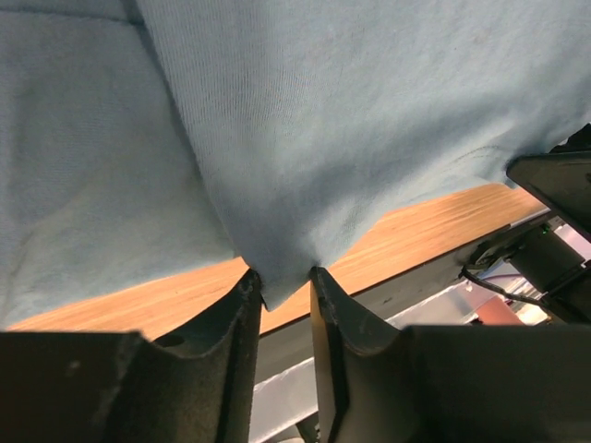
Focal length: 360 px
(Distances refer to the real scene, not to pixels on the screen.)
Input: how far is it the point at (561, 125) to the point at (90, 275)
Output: 24.1cm
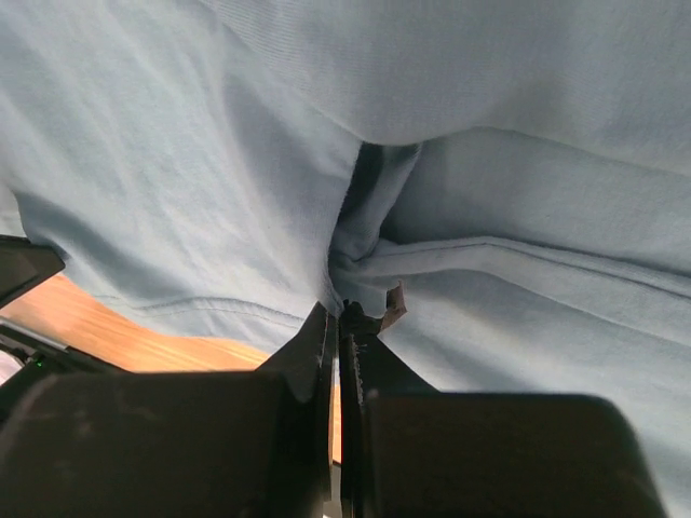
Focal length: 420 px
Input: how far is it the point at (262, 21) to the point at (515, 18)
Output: 5.4cm
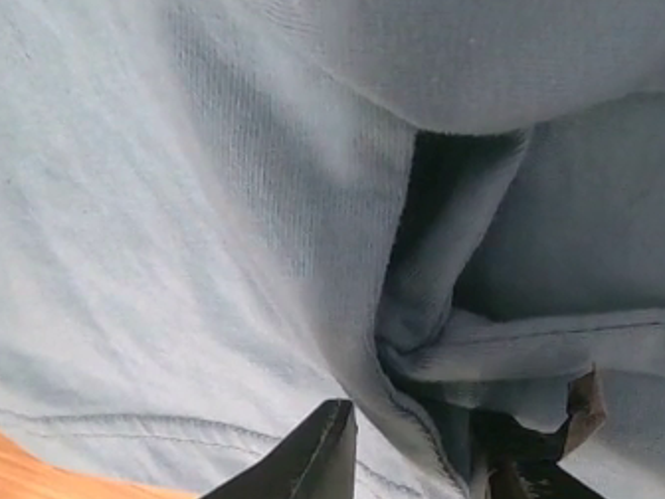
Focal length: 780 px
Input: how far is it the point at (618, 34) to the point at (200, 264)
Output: 9.9cm
